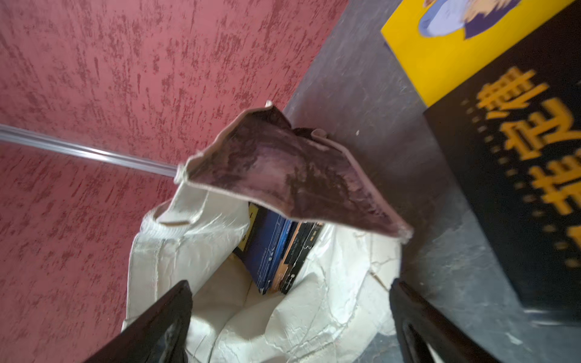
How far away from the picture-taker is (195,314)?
284 mm

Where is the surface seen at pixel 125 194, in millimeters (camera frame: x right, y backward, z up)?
(-590, -742, -57)

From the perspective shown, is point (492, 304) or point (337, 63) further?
point (337, 63)

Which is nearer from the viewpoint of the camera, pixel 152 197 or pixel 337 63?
pixel 337 63

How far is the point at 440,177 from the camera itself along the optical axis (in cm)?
19.9

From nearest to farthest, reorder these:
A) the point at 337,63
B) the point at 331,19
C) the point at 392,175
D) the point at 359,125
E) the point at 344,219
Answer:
the point at 344,219 → the point at 392,175 → the point at 359,125 → the point at 337,63 → the point at 331,19

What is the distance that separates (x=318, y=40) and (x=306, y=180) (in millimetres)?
456

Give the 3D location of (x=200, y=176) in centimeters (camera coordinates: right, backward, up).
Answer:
(-5.3, -12.6, 0.1)

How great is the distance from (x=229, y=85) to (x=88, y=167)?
60.5 cm

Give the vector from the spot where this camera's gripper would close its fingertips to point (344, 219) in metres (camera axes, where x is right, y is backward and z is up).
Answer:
(0.037, -0.037, 0.025)

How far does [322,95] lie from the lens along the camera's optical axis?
0.436 meters

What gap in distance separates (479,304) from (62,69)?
862mm

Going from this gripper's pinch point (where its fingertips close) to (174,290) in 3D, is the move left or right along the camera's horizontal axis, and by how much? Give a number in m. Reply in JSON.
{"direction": "left", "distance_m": 0.048}

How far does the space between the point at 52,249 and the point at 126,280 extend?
0.211 metres

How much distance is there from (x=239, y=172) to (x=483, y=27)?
22.0 cm

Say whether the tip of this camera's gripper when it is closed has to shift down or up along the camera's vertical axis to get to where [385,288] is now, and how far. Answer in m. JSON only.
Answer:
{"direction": "down", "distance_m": 0.035}

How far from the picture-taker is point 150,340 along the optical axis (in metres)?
0.069

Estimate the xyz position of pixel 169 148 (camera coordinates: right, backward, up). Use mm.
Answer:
(-440, -766, 104)

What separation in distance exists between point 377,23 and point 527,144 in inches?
11.84

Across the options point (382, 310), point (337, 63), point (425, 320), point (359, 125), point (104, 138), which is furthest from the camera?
point (104, 138)

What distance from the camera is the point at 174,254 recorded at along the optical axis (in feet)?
0.812

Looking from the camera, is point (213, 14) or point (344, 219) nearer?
point (344, 219)

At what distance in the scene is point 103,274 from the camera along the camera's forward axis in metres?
0.616

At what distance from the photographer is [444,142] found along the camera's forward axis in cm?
15.5

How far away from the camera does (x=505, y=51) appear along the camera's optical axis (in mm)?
135

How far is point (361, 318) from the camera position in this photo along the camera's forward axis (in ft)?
0.647

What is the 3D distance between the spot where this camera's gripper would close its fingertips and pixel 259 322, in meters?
0.238
